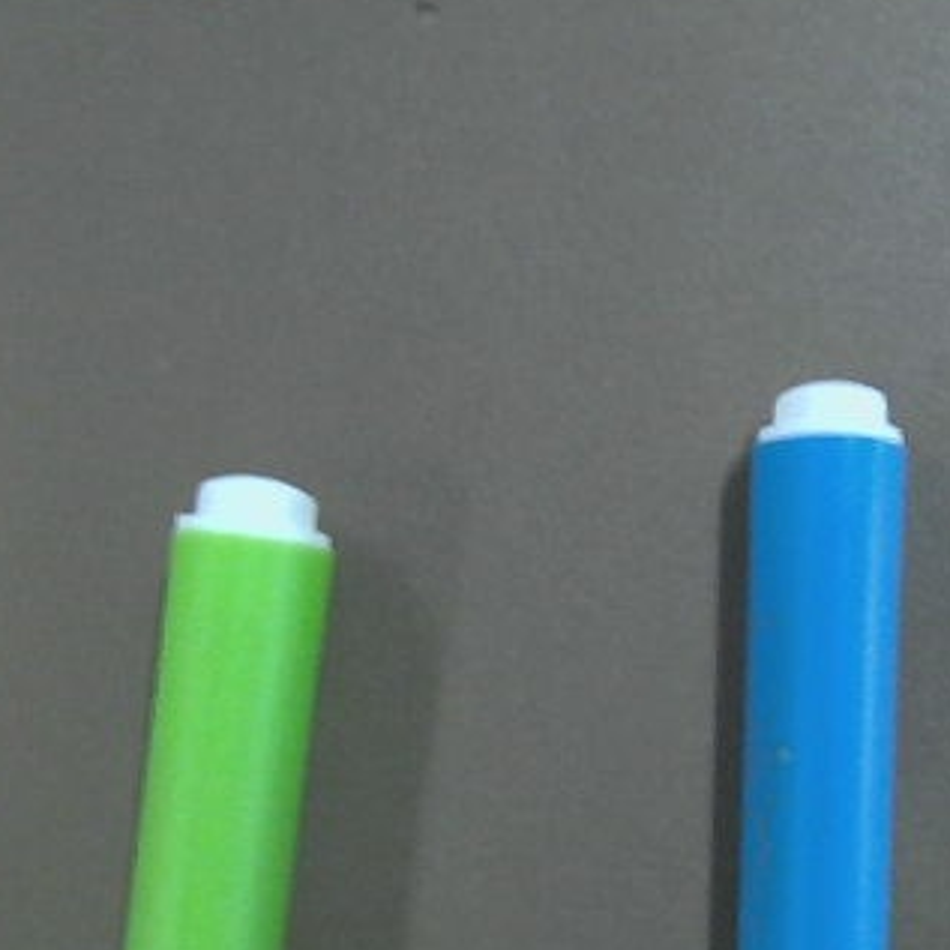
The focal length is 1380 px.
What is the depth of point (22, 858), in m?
0.148
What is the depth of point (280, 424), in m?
0.150
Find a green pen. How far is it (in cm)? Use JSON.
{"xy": [250, 567], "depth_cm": 13.6}
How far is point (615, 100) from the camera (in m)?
0.151
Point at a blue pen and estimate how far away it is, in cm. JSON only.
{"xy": [831, 457], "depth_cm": 14.1}
